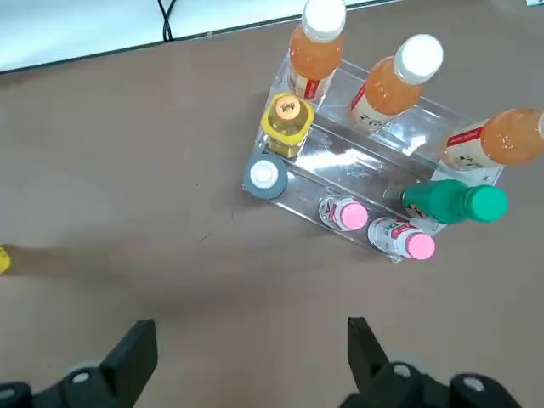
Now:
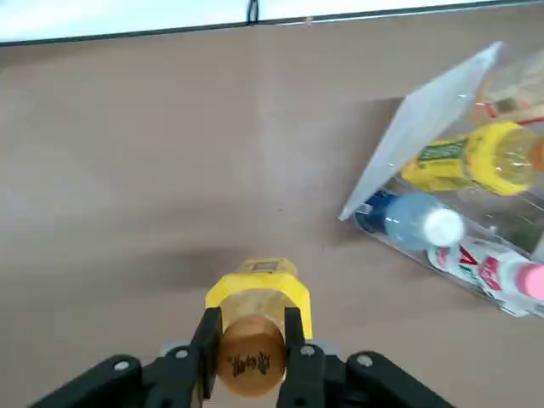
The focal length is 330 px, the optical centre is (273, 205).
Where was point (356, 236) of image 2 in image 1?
[259, 203]
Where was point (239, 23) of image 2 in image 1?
[158, 42]
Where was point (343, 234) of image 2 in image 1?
[248, 202]
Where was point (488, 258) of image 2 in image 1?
[332, 206]
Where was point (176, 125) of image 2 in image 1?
[117, 123]
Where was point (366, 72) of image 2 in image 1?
[260, 71]
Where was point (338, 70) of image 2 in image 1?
[237, 71]
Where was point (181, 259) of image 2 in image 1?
[124, 225]
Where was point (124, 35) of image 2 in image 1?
[78, 59]
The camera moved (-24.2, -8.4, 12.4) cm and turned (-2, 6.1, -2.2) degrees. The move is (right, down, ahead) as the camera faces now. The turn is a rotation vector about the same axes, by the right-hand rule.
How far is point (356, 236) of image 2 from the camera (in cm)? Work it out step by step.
Same point in image 1: (259, 203)
Lens distortion: small
Corrected for the turn = (259, 203) rotated by (2, -6.1, 2.2) degrees = (224, 190)
Shift in x = 224 - 356 = -132 px
Pixels from centre = 224 - 273 = -49 px
Depth = (focal length * move right - pixels from centre * move ahead) / shift = (330 * (-24.2) - (-49) * 12.4) / (-132) = (-7986 - (-607.6)) / (-132) = -7378.4 / (-132) = 55.9 cm
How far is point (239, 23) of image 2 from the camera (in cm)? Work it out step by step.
Same point in image 1: (158, 42)
Lens distortion: small
Corrected for the turn = (158, 42) rotated by (2, -6.1, 2.2) degrees = (121, 14)
Shift in x = 121 - 239 = -118 px
Pixels from centre = 121 - 273 = -152 px
Depth = (focal length * move right - pixels from centre * move ahead) / shift = (330 * (-24.2) - (-152) * 12.4) / (-118) = (-7986 - (-1884.8)) / (-118) = -6101.2 / (-118) = 51.7 cm
